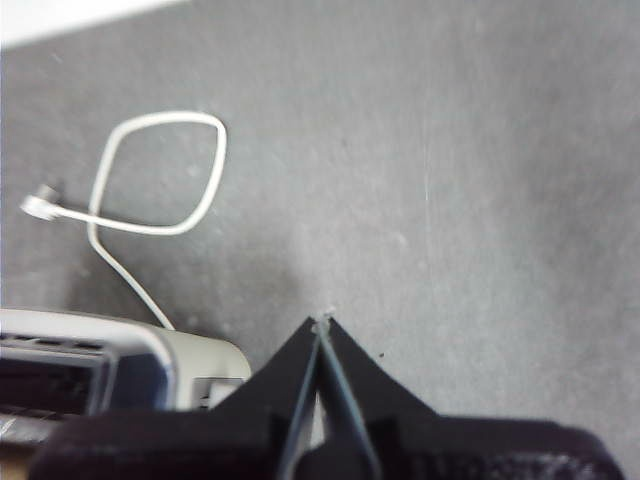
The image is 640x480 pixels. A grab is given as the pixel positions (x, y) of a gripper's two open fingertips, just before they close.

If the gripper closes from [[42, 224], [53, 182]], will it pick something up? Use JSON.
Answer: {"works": true}

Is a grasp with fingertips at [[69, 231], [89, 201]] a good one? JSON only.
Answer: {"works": true}

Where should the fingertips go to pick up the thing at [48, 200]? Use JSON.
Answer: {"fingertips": [[67, 226], [82, 204]]}

